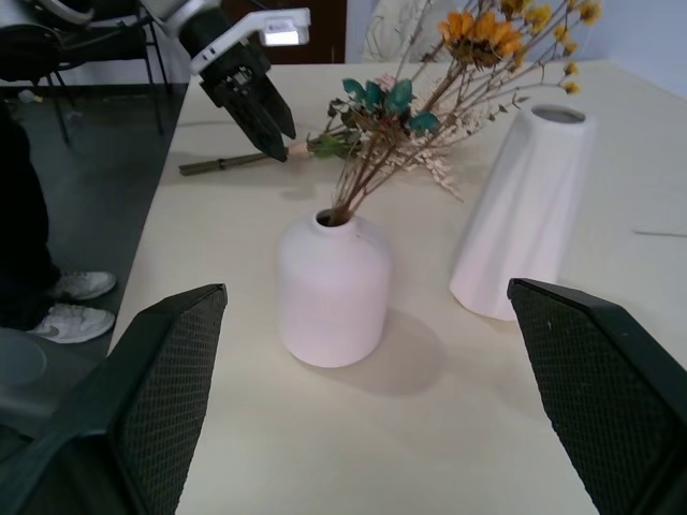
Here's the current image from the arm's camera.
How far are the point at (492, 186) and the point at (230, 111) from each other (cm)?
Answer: 23.7 cm.
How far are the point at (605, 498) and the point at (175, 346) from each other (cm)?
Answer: 7.5 cm.
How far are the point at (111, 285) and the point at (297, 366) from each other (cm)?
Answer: 120.4 cm.
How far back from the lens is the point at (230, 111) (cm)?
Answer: 37.6 cm.
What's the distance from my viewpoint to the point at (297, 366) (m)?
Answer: 0.278 m.
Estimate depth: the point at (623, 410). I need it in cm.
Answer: 6.4 cm.
